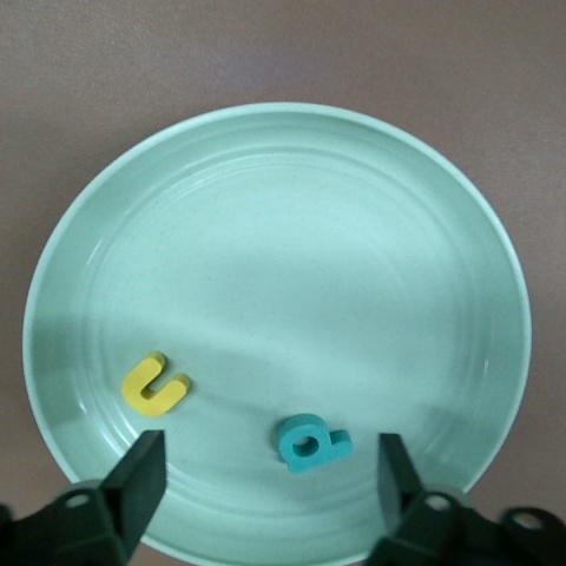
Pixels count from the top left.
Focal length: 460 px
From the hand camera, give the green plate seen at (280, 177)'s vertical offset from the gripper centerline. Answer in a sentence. Relative to where the jaws point in the wrist view, the green plate seen at (280, 177) is 3.9 inches up.
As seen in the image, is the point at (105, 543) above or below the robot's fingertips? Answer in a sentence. In the image, the point at (105, 543) is below the robot's fingertips.
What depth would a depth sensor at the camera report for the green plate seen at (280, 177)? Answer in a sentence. The green plate seen at (280, 177) has a depth from the camera of 7.1 inches.
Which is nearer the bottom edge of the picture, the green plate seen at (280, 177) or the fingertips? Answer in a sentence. The fingertips are nearer the bottom of the picture than the green plate seen at (280, 177).
